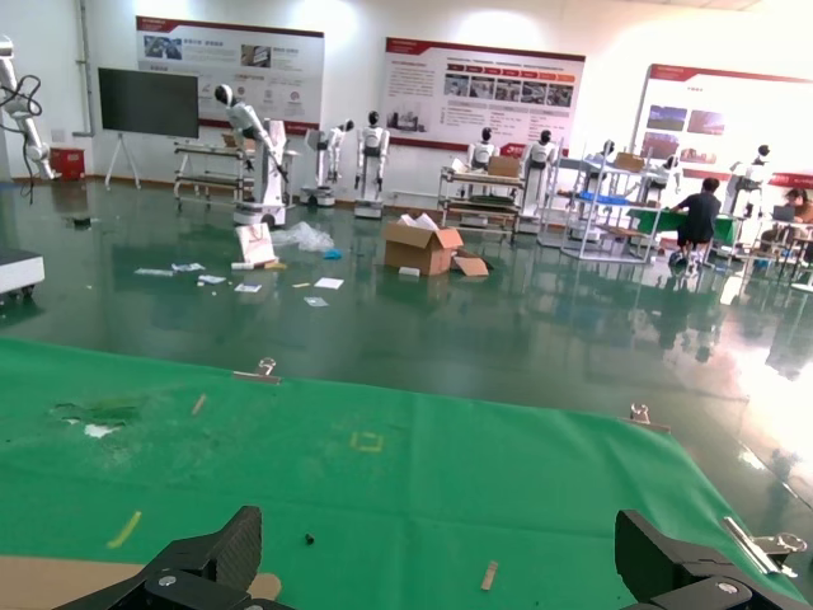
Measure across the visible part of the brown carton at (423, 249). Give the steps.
Real size ≈ 57.3 cm
Edges: (386, 246), (451, 253)
Size in the image = √((451 − 386)² + (253 − 246)²) = 65 px
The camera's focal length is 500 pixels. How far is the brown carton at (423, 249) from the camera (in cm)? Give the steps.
Distance = focal length × real size ÷ size in the image = 500 × 57.3 ÷ 65 = 440.8 cm
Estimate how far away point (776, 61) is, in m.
6.279
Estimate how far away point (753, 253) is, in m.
5.858
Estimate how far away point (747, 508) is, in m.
2.006
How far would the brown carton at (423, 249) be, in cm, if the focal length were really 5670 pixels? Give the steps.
Distance = focal length × real size ÷ size in the image = 5670 × 57.3 ÷ 65 = 4998.3 cm
